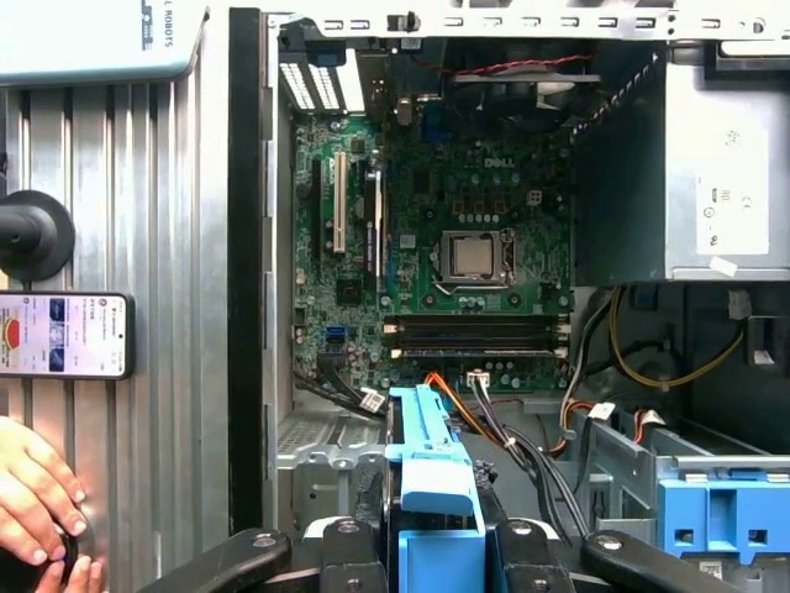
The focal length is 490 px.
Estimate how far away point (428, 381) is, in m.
0.399
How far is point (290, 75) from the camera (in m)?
0.354
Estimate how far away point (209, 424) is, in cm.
45.0
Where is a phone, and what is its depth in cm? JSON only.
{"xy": [58, 334], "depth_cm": 43.9}
